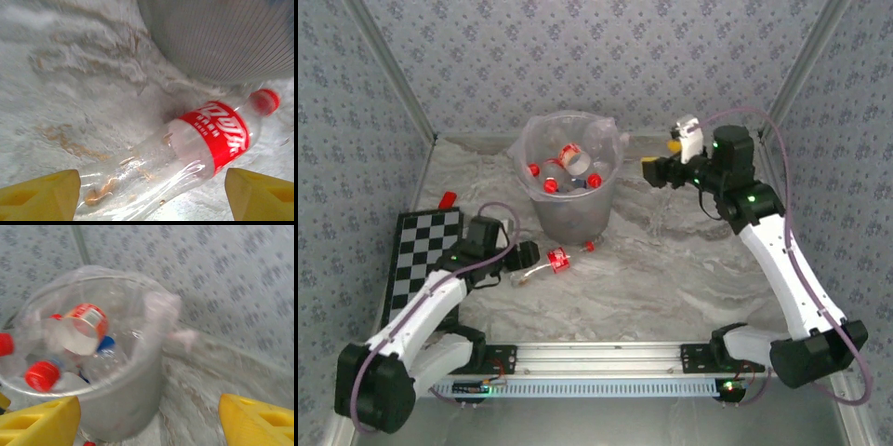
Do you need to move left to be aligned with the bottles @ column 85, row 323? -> yes
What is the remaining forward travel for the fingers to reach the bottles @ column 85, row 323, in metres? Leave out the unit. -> 0.152
